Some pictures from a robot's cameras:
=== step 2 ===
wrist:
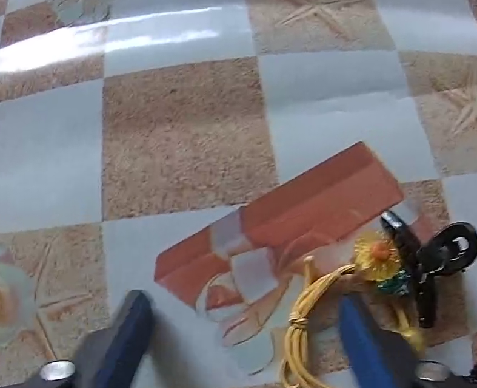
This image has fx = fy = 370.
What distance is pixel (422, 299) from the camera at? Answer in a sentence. The distance between the camera and pixel (422, 299) comes out to 4.3 inches.
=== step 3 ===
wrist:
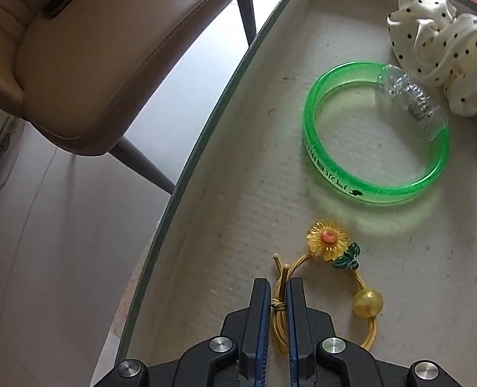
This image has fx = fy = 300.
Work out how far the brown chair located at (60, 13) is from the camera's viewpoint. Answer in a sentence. The estimated depth of the brown chair located at (60, 13) from the camera is 16.5 inches.
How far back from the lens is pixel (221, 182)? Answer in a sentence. Pixel (221, 182) appears at a camera distance of 5.7 inches.
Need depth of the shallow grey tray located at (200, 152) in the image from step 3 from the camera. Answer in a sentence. In camera coordinates, the shallow grey tray located at (200, 152) in the image from step 3 has a depth of 5.5 inches.
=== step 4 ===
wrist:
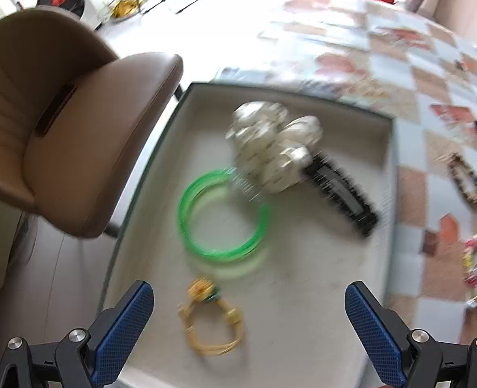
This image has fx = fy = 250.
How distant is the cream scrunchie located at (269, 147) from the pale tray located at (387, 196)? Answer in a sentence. The vector from the pale tray located at (387, 196) to the cream scrunchie located at (269, 147) has a length of 4.4 inches.
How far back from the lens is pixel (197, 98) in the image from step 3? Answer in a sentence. The distance between the camera and pixel (197, 98) in the image from step 3 comes out to 32.9 inches.
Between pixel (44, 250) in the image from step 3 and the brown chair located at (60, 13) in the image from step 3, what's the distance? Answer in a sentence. The segment joining pixel (44, 250) in the image from step 3 and the brown chair located at (60, 13) in the image from step 3 has a length of 27.7 inches.
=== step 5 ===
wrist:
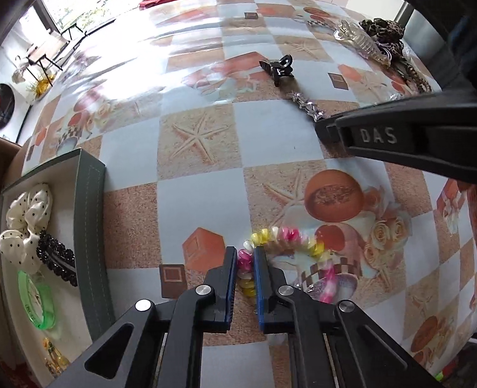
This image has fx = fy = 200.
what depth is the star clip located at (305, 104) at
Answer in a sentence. The range from the camera to the star clip located at (305, 104) is 6.1 inches.
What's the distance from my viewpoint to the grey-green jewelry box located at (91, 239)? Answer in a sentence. From where the picture was taken, the grey-green jewelry box located at (91, 239) is about 4.4 inches away.
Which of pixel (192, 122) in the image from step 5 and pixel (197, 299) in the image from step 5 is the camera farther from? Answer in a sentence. Between pixel (192, 122) in the image from step 5 and pixel (197, 299) in the image from step 5, the more distant from the lens is pixel (192, 122) in the image from step 5.
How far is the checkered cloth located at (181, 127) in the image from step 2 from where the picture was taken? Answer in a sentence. The distance between the lens and the checkered cloth located at (181, 127) in the image from step 2 is 5.6 inches.
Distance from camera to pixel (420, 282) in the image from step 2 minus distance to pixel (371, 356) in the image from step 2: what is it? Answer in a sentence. The range offset of pixel (420, 282) in the image from step 2 beyond pixel (371, 356) in the image from step 2 is 1.1 inches.
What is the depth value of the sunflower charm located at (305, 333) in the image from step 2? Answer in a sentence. The camera sees the sunflower charm located at (305, 333) in the image from step 2 at a depth of 4.6 inches.
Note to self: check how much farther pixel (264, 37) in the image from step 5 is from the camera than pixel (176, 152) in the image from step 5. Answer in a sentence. The range offset of pixel (264, 37) in the image from step 5 beyond pixel (176, 152) in the image from step 5 is 1.7 inches.
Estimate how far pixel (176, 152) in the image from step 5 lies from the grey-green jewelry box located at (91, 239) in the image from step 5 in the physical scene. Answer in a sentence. The distance of the grey-green jewelry box located at (91, 239) in the image from step 5 from pixel (176, 152) in the image from step 5 is about 3.8 inches.
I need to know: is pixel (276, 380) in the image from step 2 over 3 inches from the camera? Yes
